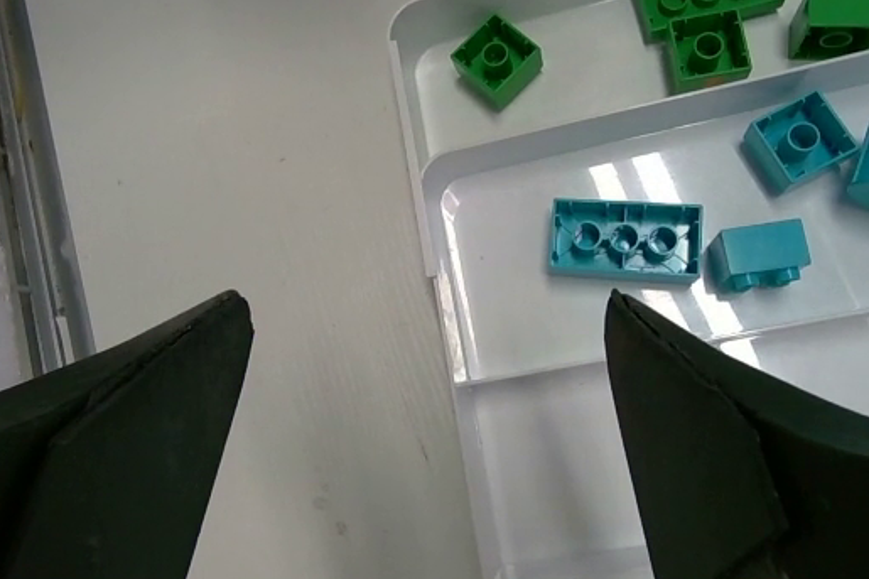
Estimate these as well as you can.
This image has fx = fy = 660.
Measured sideways from the fingers, the position of the white tray at (421, 184) is 1.0 centimeters left.
The white tray at (421, 184) lies ahead of the gripper tips, along the gripper axis, by 12.4 centimeters.
